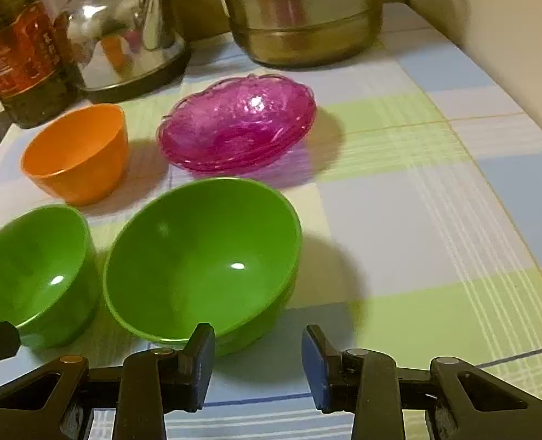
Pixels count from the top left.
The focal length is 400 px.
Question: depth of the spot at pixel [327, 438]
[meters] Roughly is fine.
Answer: 0.25 meters.

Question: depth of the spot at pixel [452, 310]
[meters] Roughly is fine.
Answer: 0.29 meters.

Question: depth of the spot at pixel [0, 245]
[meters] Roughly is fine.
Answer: 0.36 meters.

